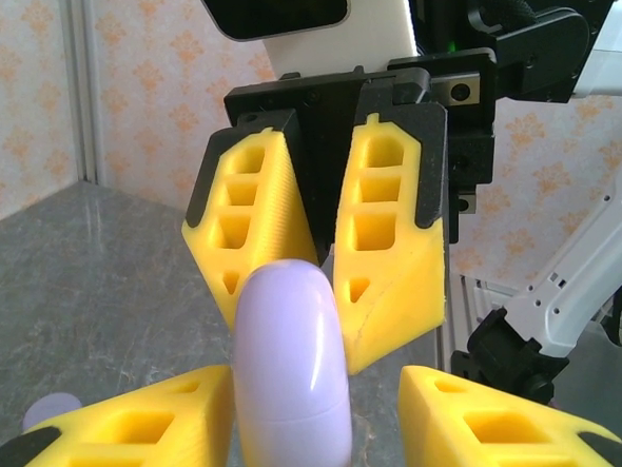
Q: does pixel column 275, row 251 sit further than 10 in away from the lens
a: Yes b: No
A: b: No
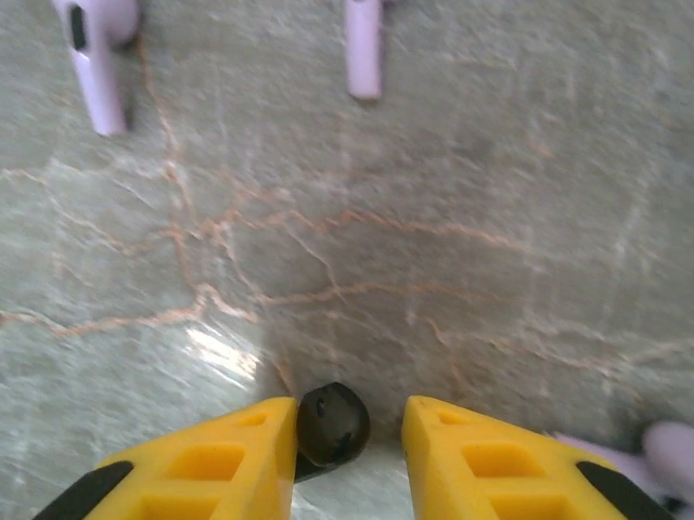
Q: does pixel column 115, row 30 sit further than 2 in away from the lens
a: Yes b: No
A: a: Yes
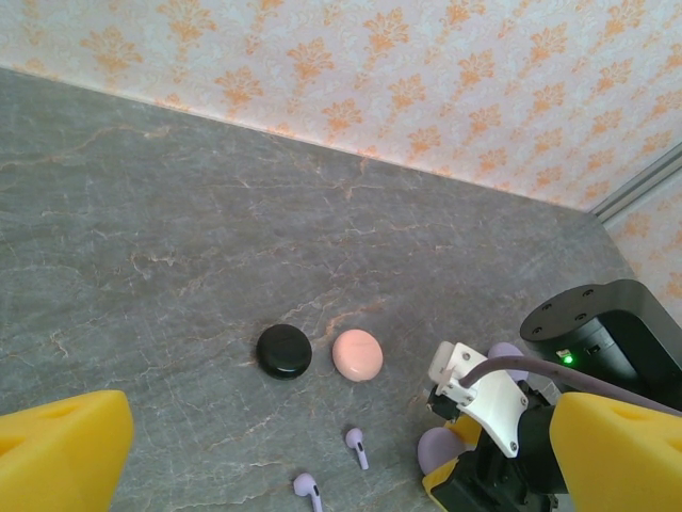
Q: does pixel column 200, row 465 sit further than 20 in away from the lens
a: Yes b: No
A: b: No
